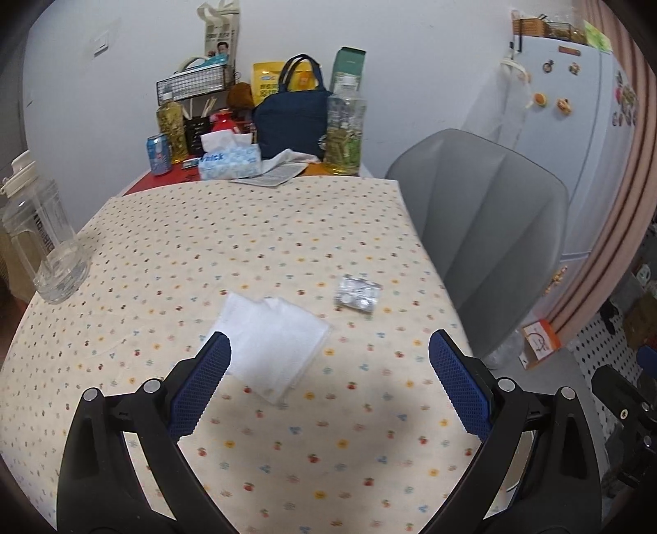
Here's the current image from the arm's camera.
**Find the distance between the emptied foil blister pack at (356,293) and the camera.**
Estimated at 255 millimeters.

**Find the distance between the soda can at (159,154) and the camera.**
Estimated at 524 millimeters.

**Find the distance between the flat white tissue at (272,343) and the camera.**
Estimated at 221 millimeters.

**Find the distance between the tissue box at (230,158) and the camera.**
Estimated at 486 millimeters.

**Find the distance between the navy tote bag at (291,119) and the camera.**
Estimated at 543 millimeters.

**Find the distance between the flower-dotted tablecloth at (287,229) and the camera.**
Estimated at 373 millimeters.

